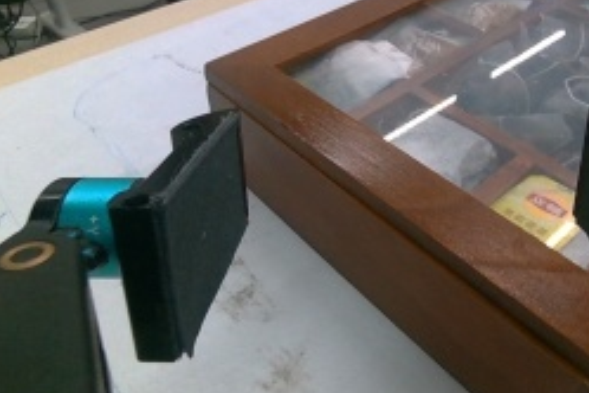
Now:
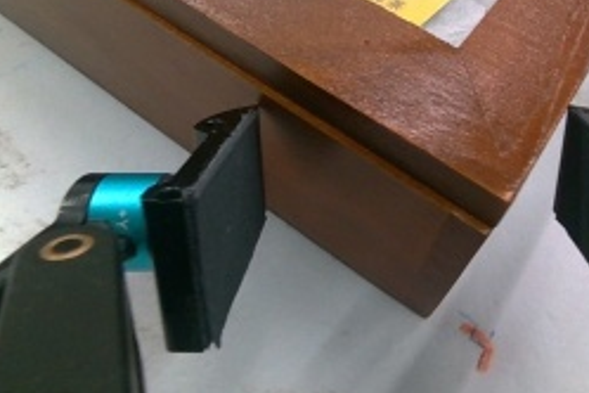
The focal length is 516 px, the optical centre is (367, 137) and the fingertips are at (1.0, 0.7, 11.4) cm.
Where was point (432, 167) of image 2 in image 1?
[571, 348]
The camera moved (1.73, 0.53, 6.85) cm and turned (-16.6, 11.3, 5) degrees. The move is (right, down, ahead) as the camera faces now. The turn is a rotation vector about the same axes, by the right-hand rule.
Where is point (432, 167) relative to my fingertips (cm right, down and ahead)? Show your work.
In image 1: (571, 348)
Lens distortion: small, but the point shifts too little to triangulate reliably
Depth by eye: about 8.2 cm
Right of the camera = (x - centre x) * depth / focal length = (432 - 367) * 8.2 / 516 = 1.0 cm
Down from the camera = (y - centre y) * depth / focal length = (167 - 137) * 8.2 / 516 = 0.5 cm
Offset = (right, down, depth) - fingertips = (1.0, 0.5, 8.2) - (1.0, 0.7, 11.4) = (0.0, -0.2, -3.2) cm
If I closed now, would that point be between the fingertips? maybe
